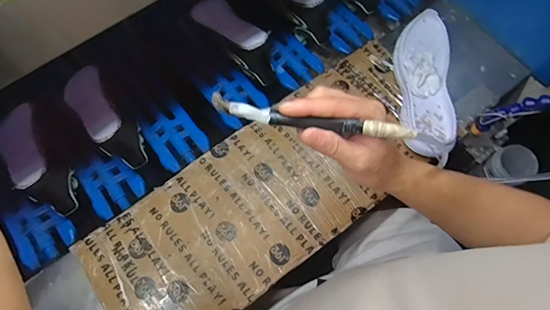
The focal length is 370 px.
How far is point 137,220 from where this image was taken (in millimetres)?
597

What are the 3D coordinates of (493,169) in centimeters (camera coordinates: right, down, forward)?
(42.5, 2.9, 71.6)

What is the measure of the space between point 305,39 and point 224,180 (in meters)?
0.389

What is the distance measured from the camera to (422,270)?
343 millimetres

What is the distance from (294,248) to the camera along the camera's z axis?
0.585 meters

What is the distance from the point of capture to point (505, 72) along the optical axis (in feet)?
2.427

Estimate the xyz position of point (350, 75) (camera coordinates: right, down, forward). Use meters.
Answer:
(0.144, -0.152, 0.708)

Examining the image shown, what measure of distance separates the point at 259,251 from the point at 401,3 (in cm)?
64.4

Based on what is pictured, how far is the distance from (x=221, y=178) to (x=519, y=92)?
25.60 inches

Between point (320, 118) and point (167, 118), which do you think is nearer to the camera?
point (320, 118)

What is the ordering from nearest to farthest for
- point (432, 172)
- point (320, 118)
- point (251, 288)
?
point (320, 118)
point (432, 172)
point (251, 288)

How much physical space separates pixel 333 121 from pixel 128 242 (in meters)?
0.419

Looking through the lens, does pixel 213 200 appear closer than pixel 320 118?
No

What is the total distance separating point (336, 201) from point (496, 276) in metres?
0.337

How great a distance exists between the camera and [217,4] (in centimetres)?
73.9

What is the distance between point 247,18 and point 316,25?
0.143 meters

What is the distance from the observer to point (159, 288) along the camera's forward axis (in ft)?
1.831

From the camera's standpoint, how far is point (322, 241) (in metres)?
0.590

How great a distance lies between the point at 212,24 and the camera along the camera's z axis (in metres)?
0.714

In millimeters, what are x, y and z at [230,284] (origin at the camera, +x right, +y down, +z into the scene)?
(-69, 200, 562)

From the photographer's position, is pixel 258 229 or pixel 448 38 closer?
pixel 258 229

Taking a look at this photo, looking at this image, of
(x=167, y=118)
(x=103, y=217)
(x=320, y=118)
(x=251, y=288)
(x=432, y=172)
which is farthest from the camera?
(x=167, y=118)

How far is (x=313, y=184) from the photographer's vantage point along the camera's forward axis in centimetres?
62.2
